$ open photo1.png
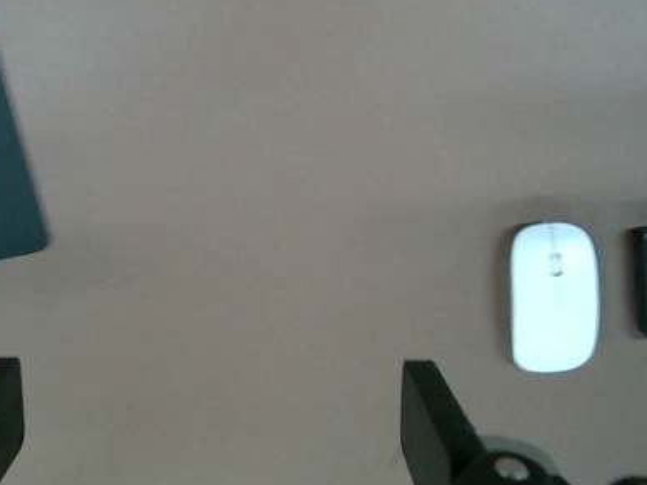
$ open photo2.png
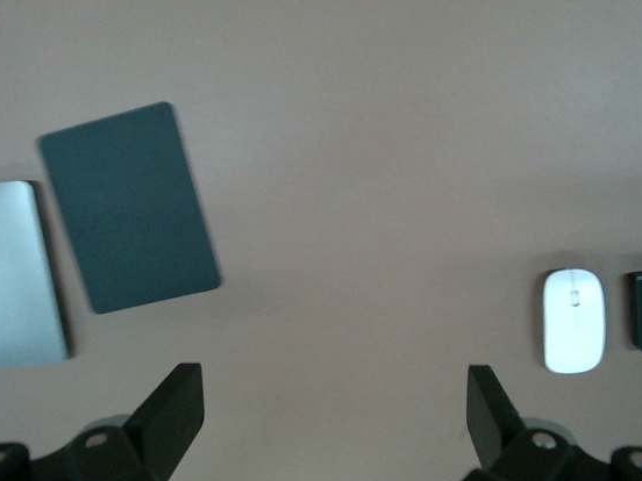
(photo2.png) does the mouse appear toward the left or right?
right
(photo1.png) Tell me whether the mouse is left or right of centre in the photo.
right
